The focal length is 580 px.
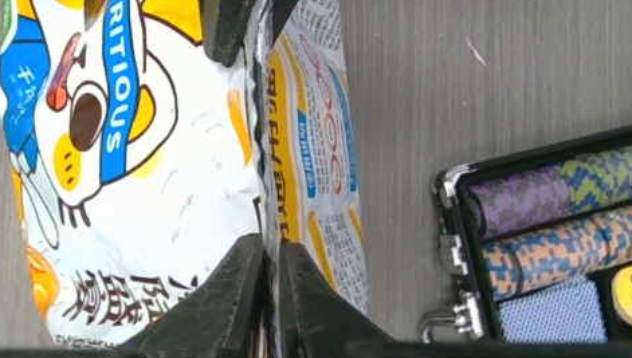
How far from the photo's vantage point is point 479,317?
0.405 meters

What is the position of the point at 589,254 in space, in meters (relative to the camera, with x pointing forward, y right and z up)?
(0.416, 0.190, -0.053)

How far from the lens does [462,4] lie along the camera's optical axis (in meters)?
0.460

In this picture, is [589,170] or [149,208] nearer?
[149,208]

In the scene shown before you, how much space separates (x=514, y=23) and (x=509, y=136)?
0.090 m

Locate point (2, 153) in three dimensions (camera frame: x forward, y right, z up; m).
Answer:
(0.376, -0.212, 0.017)

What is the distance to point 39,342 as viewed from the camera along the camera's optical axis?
1.222 feet

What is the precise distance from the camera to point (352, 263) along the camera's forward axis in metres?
0.258

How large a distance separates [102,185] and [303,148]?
0.075 meters

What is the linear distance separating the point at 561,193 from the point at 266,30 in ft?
1.079

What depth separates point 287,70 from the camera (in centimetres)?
21.3

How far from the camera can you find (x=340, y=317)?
95 mm

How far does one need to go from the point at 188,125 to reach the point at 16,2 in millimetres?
122

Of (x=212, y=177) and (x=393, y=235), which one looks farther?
(x=393, y=235)

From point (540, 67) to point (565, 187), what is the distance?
109mm

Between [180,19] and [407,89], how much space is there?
287 millimetres

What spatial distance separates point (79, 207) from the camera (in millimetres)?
214

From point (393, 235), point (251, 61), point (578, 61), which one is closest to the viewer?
point (251, 61)

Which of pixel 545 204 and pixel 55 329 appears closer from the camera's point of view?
pixel 55 329

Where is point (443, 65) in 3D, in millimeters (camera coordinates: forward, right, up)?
(453, 97, 87)

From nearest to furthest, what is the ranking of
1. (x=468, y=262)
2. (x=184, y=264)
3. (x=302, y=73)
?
(x=184, y=264)
(x=302, y=73)
(x=468, y=262)

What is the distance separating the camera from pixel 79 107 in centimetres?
21.3

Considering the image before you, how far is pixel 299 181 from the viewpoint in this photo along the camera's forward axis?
8.26 inches
